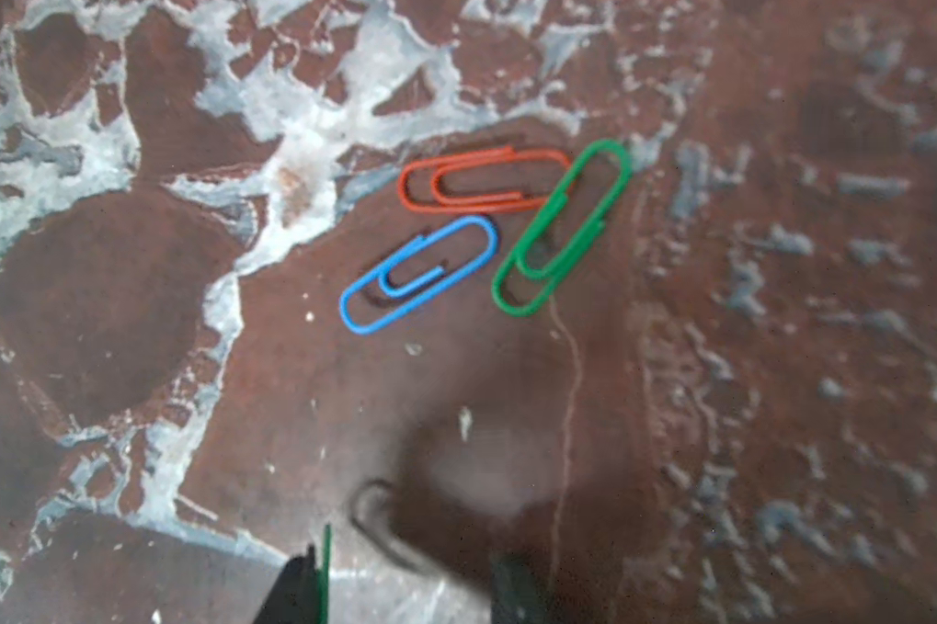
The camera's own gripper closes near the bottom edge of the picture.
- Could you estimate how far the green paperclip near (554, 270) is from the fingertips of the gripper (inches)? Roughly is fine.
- 2 in
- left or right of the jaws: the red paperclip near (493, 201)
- Right
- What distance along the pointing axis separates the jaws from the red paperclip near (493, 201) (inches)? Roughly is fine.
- 1 in
